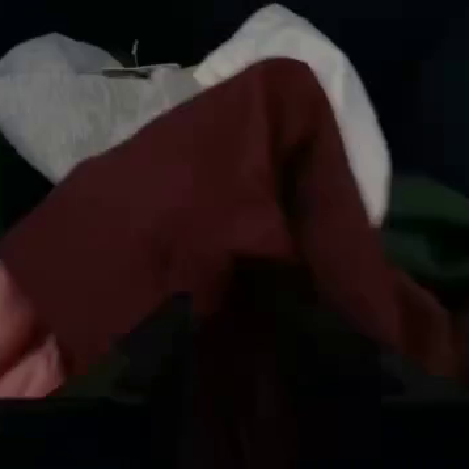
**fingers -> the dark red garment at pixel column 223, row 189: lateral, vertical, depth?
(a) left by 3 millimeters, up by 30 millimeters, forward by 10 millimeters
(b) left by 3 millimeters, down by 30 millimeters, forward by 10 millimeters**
a

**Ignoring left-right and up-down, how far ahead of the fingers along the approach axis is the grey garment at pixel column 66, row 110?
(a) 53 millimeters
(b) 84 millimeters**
a

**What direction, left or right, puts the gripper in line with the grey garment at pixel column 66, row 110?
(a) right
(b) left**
b

